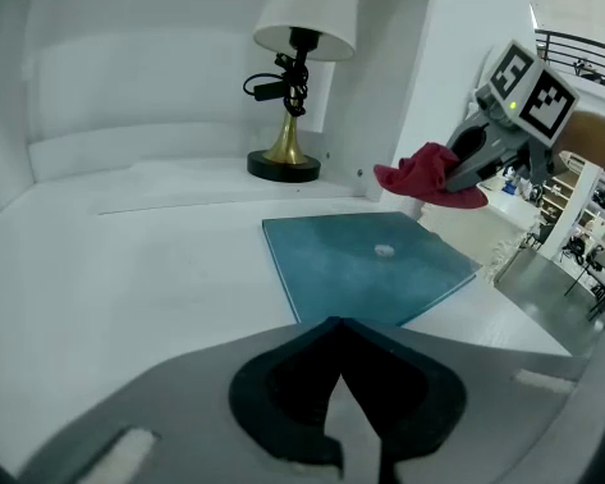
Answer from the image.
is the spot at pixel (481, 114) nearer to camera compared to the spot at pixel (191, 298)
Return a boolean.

False

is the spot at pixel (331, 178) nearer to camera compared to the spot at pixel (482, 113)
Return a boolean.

False

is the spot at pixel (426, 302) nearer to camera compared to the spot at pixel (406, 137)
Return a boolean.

True

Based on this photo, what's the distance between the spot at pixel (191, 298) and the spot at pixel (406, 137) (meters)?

0.701 meters

